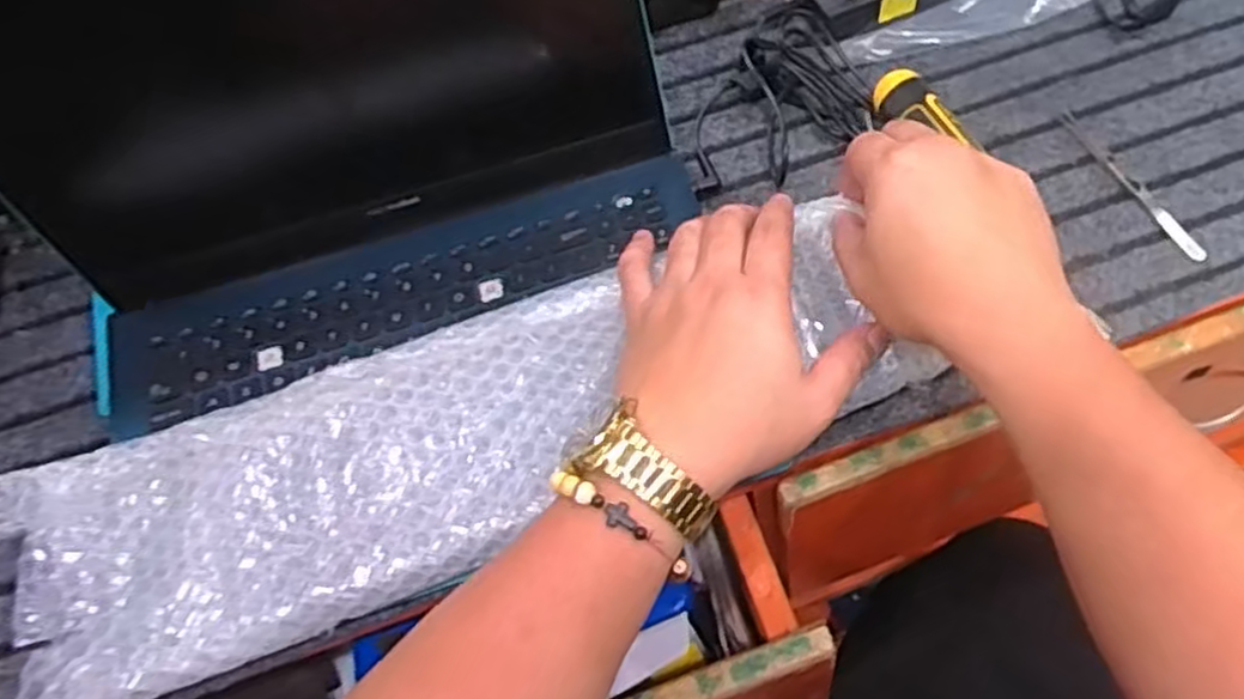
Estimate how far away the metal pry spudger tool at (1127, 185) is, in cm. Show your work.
Edge pixels: (1062, 113), (1204, 263)
True size across the view ~ 13.3 cm
Apparent size = sqrt((1204 - 1062)**2 + (263 - 113)**2) = 207 px
Focal length ~ 890 px
Distance from the camera = focal length * true size / apparent size = 890 * 13.3 / 207 = 57.2 cm
